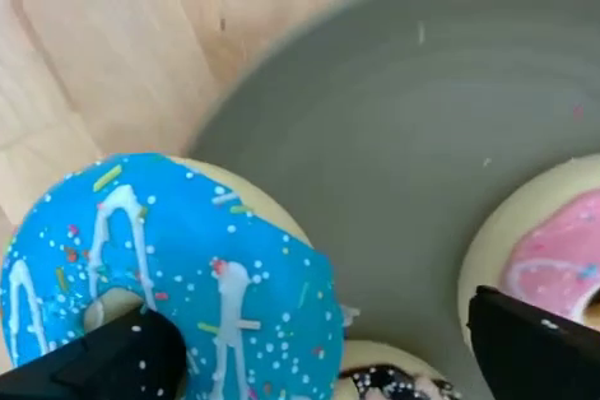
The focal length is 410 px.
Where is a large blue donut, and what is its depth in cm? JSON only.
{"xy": [213, 247], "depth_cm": 7.7}
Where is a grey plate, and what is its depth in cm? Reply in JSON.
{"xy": [387, 129], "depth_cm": 11.5}
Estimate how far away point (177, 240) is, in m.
0.077
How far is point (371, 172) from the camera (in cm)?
12.0
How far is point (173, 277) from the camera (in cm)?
7.9
